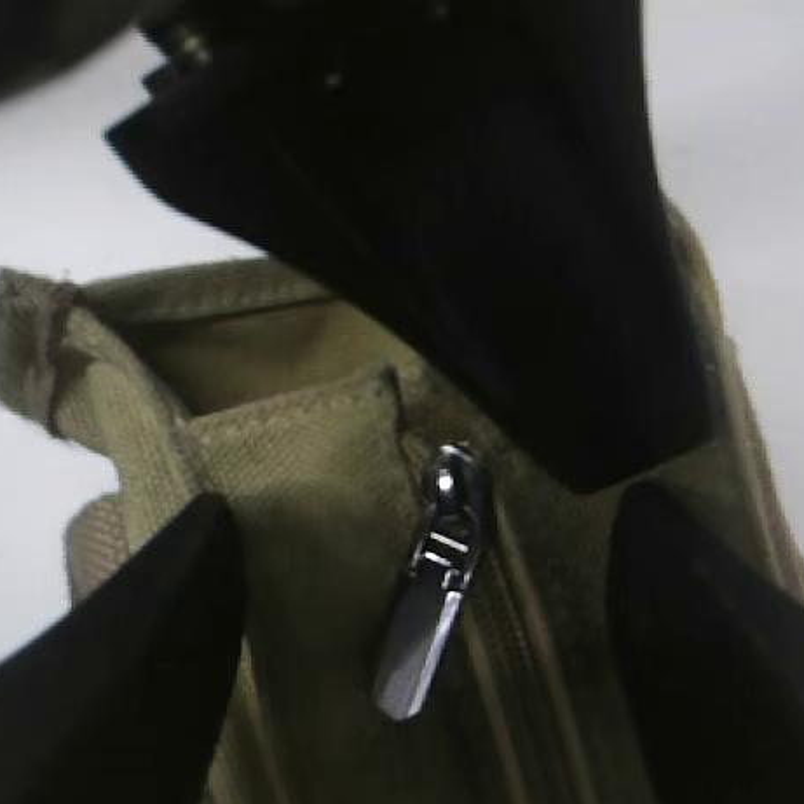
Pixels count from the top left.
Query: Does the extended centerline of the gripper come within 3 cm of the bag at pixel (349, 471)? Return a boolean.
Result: True
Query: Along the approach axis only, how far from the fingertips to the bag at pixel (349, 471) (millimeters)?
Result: 17
